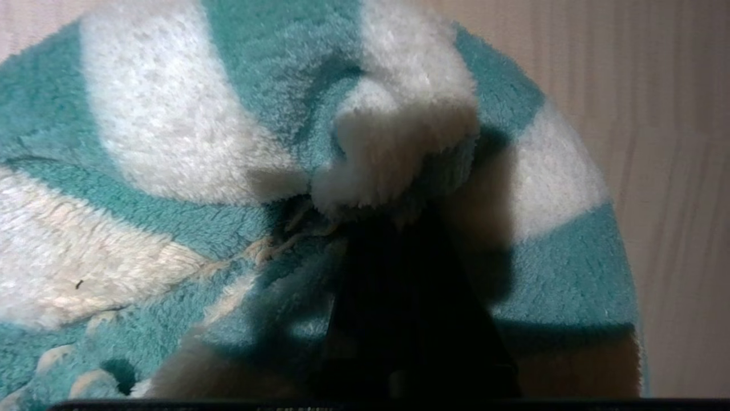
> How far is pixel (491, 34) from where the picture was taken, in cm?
Roughly 11.7 centimetres from the viewpoint.
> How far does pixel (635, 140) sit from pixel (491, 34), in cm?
They're about 6.3 centimetres apart.
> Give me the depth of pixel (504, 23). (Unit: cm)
I'd estimate 11.6 centimetres.
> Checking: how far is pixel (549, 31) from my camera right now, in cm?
Roughly 11.8 centimetres.
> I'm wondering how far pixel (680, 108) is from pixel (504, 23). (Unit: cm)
That's roughly 7.1 centimetres.
